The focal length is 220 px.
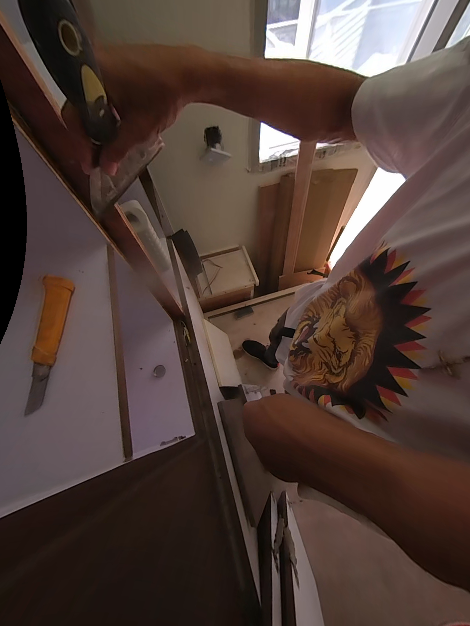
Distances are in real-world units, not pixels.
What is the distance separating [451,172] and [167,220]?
129.1 centimetres

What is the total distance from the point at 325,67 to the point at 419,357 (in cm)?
35.3

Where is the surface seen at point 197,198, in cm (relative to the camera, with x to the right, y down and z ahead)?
(-20.9, -63.3, 122.0)

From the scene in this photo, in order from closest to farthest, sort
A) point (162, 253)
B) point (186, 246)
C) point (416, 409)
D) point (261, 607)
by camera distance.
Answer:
1. point (416, 409)
2. point (261, 607)
3. point (162, 253)
4. point (186, 246)

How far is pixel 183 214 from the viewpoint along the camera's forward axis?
4.198 feet

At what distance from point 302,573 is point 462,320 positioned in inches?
47.35

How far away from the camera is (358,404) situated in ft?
0.794

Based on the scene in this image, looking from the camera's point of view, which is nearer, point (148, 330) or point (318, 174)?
point (148, 330)

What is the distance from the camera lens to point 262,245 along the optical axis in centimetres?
151.2

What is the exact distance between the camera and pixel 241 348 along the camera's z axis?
1.414m

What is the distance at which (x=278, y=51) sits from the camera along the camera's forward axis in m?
1.590

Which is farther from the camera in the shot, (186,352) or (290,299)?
(290,299)

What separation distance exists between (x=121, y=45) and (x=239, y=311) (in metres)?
1.318

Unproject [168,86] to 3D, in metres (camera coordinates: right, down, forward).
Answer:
(-0.061, -0.209, 0.204)

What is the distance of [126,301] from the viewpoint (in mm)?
655

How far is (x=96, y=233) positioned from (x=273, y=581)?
33.82 inches

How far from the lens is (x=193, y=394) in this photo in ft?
2.052

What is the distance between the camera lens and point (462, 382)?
14.4 cm

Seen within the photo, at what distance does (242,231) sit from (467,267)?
138.4 cm

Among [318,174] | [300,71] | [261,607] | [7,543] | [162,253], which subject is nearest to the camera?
[7,543]

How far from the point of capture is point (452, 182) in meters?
0.168

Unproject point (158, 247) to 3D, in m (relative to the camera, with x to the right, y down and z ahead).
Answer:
(-0.236, -0.204, 0.685)

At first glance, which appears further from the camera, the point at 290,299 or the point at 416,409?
the point at 290,299
